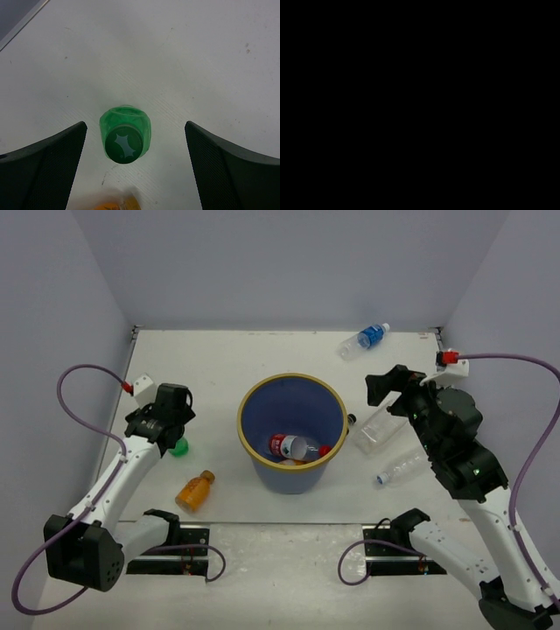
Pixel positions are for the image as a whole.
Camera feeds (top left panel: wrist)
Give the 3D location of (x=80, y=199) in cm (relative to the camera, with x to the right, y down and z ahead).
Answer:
(-10.2, 15.3, 27.7)

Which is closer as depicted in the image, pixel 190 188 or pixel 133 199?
pixel 133 199

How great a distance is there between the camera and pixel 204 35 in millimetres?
298

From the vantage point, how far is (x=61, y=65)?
10.89 inches

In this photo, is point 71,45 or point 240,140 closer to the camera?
point 71,45

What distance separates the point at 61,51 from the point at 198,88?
23.8cm

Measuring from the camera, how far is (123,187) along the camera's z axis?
0.283 m

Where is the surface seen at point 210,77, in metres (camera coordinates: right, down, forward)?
(0.118, -0.050, 0.298)

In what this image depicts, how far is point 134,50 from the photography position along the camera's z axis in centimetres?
28.7

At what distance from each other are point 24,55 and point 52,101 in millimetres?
87

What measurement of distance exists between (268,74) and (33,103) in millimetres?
409

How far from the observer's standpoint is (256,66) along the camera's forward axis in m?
0.305

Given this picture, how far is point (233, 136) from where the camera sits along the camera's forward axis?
30.0 cm

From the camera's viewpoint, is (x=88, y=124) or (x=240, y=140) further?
(x=240, y=140)

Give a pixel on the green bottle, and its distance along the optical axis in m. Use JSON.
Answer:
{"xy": [125, 132], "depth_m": 0.127}

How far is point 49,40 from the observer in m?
0.276

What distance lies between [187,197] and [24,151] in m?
0.281

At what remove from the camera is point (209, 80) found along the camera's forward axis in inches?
11.72
